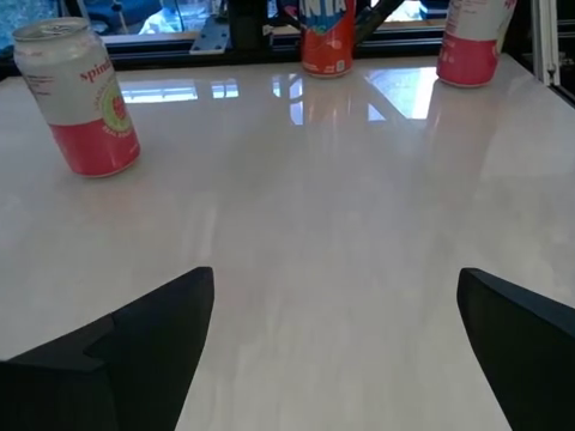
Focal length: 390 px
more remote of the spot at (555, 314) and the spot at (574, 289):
spot at (574, 289)
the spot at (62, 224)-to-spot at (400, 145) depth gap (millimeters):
66
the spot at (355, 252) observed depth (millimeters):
281
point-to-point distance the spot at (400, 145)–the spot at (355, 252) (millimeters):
153
